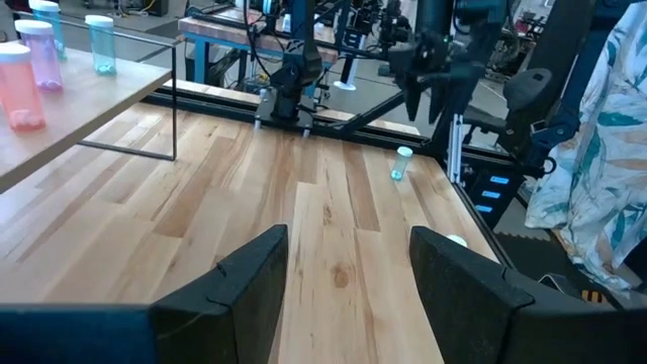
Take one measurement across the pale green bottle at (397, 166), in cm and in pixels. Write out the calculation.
Real size: about 6.9 cm
Edges: (392, 179), (407, 147)
Size in the image = sqrt((407 - 392)^2 + (179 - 147)^2) = 35 px
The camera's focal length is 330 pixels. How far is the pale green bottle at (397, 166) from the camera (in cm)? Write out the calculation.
Depth = focal length * real size / size in the image = 330 * 6.9 / 35 = 65.1 cm
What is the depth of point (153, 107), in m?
0.689
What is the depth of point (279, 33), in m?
1.658
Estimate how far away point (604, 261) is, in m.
1.967
